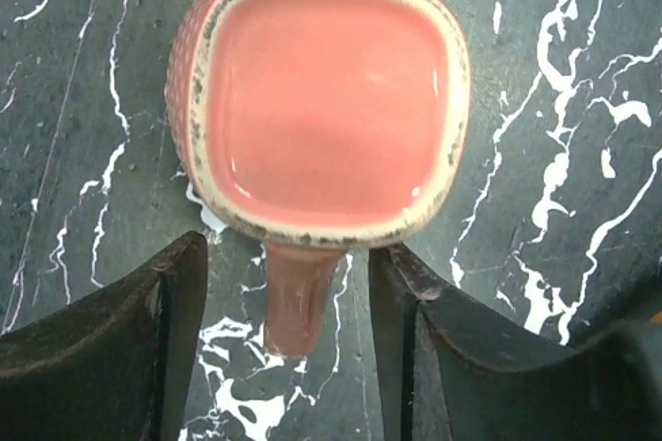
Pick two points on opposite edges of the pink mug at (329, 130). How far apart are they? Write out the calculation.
Real size ≈ 5.3 cm
Opposite edges: (197, 191), (470, 66)
Size in the image = √((470 − 197)² + (191 − 66)²) = 300 px
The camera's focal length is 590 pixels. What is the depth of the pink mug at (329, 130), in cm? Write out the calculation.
Distance = focal length × real size ÷ size in the image = 590 × 5.3 ÷ 300 = 10.4 cm
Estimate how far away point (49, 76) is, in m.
0.198
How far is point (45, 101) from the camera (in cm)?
20.0
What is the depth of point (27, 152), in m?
0.203
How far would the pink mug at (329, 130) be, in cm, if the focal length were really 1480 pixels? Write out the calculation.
Distance = focal length × real size ÷ size in the image = 1480 × 5.3 ÷ 300 = 26.1 cm
